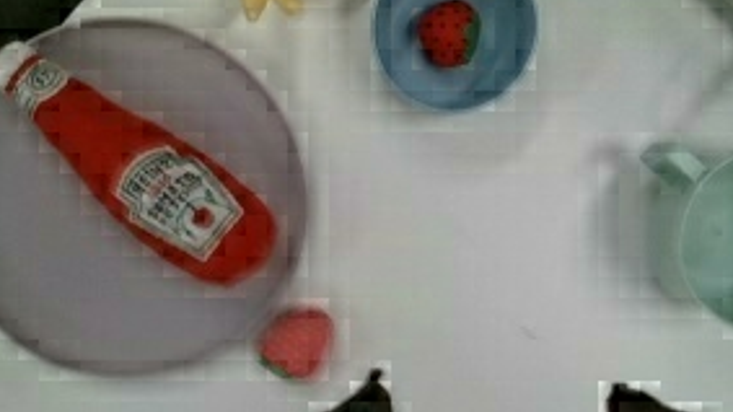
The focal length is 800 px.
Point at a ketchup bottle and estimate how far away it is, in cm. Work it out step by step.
Pixel: (195, 216)
Endpoints: (99, 199), (155, 125)
Apparent span = √((155 − 99)² + (199 − 125)²) = 93 px
Real span ≈ 6.1 cm
Distance = focal length × real span ÷ apparent span = 800 × 6.1 ÷ 93 = 52.5 cm
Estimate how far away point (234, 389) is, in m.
0.580
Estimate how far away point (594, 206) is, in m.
0.586
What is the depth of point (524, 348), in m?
0.584
